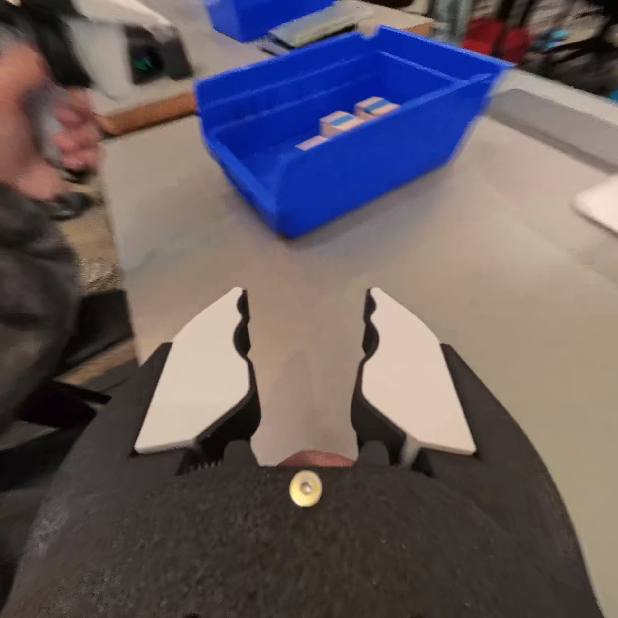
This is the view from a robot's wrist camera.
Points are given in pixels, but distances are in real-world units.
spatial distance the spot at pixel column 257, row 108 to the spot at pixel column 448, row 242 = 30.5 cm.
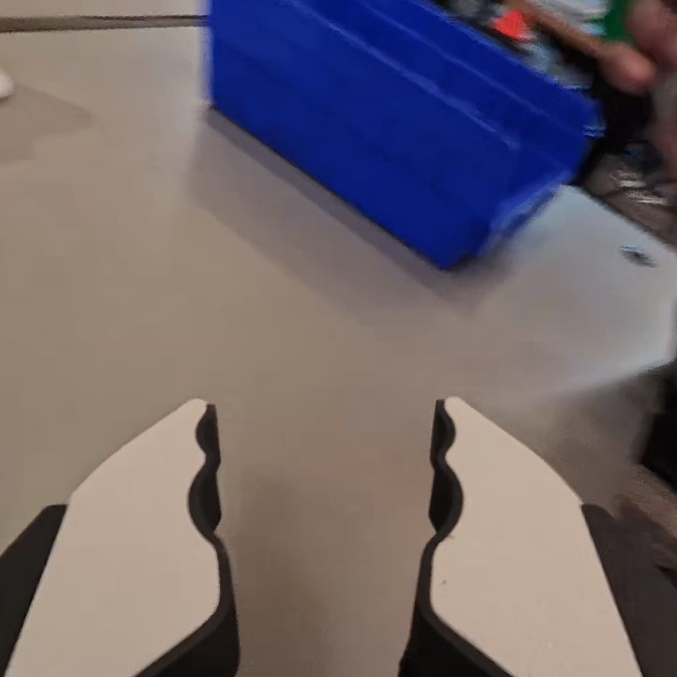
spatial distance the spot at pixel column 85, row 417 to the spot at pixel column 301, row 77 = 30.9 cm.
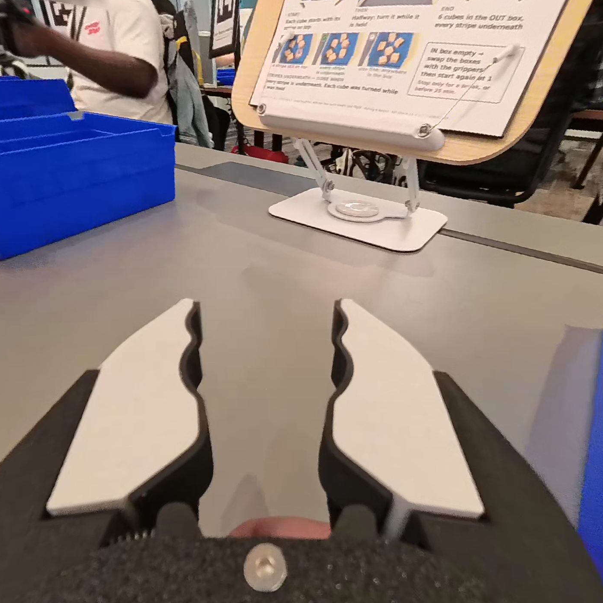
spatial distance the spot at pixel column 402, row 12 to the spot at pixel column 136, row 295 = 37.8 cm.
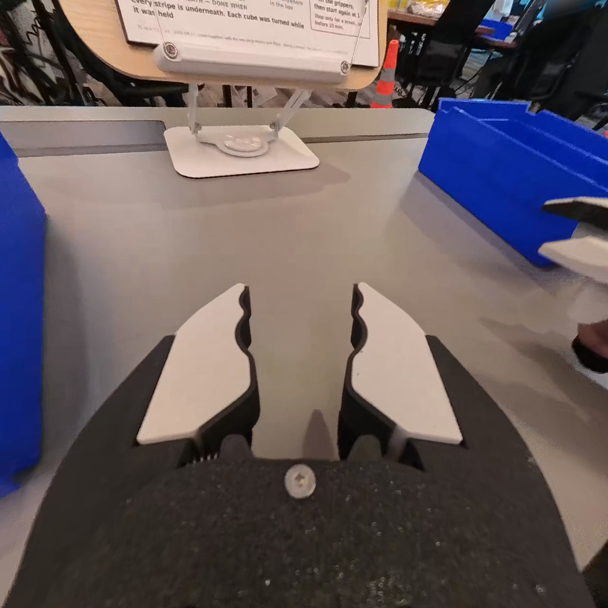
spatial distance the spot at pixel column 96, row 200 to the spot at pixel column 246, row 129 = 29.1 cm.
